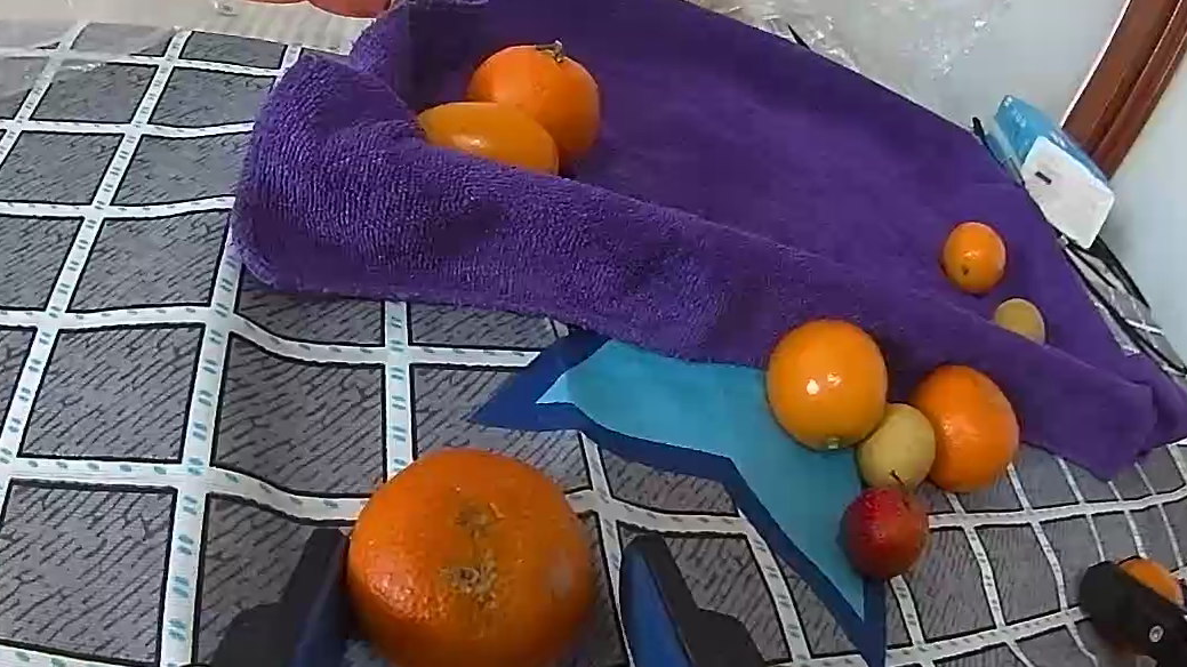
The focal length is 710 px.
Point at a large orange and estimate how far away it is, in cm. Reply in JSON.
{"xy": [471, 577], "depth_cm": 10.1}
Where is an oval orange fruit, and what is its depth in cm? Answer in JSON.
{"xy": [826, 370], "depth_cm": 16.3}
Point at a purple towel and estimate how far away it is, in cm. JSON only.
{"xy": [756, 190], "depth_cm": 25.4}
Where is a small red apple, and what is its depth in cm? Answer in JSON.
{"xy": [883, 525], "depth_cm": 14.5}
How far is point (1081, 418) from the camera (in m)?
0.199
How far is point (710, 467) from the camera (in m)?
0.164
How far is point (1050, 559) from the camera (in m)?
0.174
